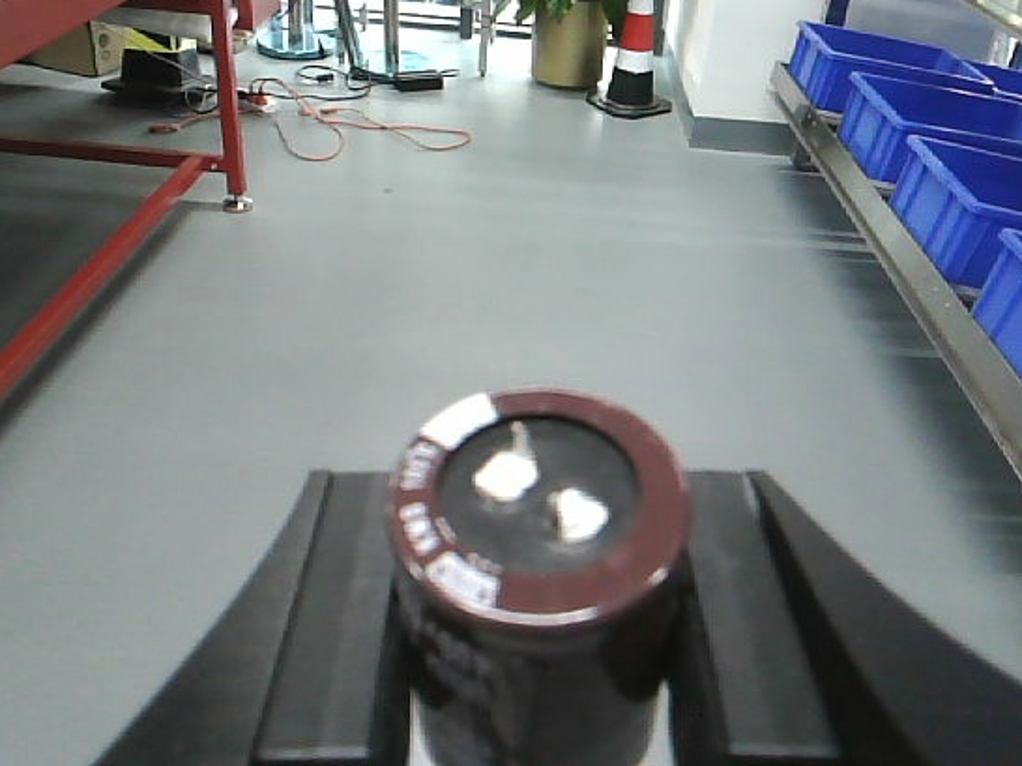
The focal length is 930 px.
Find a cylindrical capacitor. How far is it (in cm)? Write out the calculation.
Pixel: (540, 508)
Edge pixels: (397, 577), (680, 577)
Size in pixels = 680 - 397 = 283 px
Real size ≈ 2.8 cm
Distance = focal length * real size / size in pixels = 930 * 2.8 / 283 = 9.2 cm
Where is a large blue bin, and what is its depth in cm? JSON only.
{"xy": [888, 111], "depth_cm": 202.1}
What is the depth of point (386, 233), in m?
2.498
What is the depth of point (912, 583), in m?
1.546
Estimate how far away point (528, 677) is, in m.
0.091
